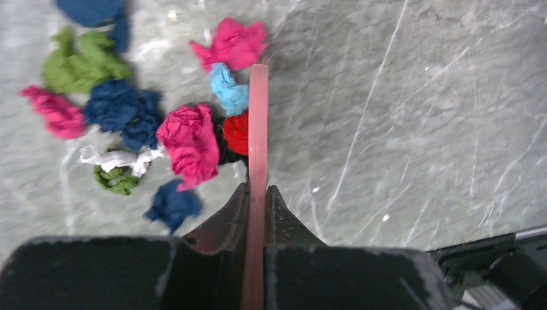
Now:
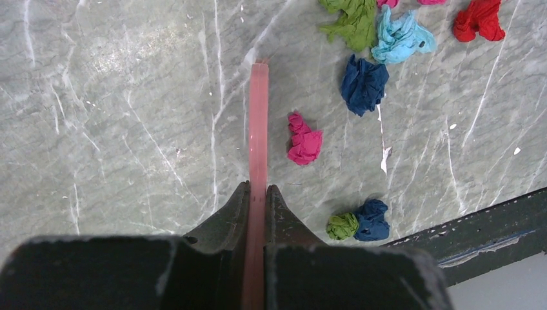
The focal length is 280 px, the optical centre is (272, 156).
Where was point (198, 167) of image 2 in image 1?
[51, 201]
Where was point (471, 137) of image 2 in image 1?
[336, 201]
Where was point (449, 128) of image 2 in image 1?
[312, 191]
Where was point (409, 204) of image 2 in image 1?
hidden
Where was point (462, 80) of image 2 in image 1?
[321, 149]
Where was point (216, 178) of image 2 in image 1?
[70, 212]
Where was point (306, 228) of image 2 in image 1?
on the gripper
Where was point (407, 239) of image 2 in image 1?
hidden
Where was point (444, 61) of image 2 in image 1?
[301, 130]
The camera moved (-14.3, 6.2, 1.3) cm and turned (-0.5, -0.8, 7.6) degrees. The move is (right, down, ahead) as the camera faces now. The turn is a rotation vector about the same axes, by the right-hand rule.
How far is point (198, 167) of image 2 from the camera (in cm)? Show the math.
Match in image 1: (51, 201)
Lens distortion: small
With the camera's turn undone = (51, 201) rotated by (0.5, 0.8, -7.6) degrees = (65, 226)
Shift in x = 65 − 198 = -133 px
Pixels from centre = 65 − 272 = -207 px
Depth = (focal length × move right − pixels from centre × move ahead) ÷ shift = (280 × (-14.3) − (-207) × 1.3) ÷ (-133) = (-4004 − (-269.1)) ÷ (-133) = -3734.9 ÷ (-133) = 28.1 cm
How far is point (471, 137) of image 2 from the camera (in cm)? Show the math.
Match in image 1: (336, 201)
Lens distortion: small
With the camera's turn undone = (336, 201) rotated by (0.5, 0.8, -7.6) degrees = (345, 190)
Shift in x = 345 − 471 = -126 px
Pixels from centre = 345 − 272 = 73 px
Depth = (focal length × move right − pixels from centre × move ahead) ÷ shift = (280 × (-14.3) − 73 × 1.3) ÷ (-126) = (-4004 − 94.9) ÷ (-126) = -4098.9 ÷ (-126) = 32.5 cm
